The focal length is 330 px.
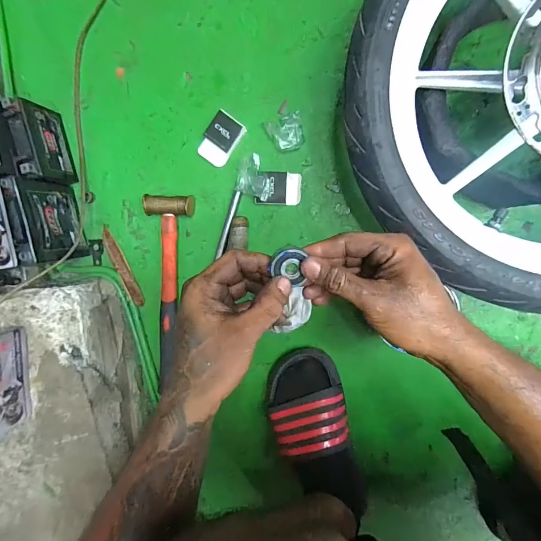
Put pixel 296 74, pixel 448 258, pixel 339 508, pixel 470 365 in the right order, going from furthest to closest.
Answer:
pixel 296 74 > pixel 339 508 > pixel 448 258 > pixel 470 365

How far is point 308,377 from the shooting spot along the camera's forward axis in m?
0.494

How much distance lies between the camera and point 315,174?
0.483m

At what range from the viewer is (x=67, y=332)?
1.507ft

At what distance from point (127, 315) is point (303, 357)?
0.290 metres

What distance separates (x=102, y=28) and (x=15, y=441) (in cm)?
61.2

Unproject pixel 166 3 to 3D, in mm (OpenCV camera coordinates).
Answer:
(-154, -397, 485)

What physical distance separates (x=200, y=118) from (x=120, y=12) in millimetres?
198

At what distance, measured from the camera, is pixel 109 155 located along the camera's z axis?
1.717 ft

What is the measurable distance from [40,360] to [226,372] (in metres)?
0.352

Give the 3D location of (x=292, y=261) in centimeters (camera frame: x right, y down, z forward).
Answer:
(1.8, -0.7, 26.8)

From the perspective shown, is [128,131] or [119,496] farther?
[128,131]

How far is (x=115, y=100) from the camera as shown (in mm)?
512

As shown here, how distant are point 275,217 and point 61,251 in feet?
1.044

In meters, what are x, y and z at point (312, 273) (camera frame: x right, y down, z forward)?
(0.034, 0.002, 0.262)

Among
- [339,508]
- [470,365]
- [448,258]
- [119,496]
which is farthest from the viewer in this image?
[339,508]

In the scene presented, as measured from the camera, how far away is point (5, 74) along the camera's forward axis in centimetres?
51.2

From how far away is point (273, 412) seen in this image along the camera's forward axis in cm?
49.4

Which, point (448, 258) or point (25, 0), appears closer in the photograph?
point (448, 258)

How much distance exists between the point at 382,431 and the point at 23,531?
545 millimetres

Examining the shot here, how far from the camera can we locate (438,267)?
1.135 ft

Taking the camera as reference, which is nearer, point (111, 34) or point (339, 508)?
point (339, 508)

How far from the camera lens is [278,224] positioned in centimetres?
50.3
